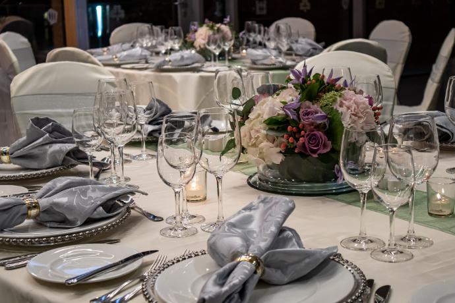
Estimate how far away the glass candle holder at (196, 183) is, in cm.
162.8
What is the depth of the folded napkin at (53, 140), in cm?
190.5
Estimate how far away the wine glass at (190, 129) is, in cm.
148.7
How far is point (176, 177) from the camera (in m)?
1.343
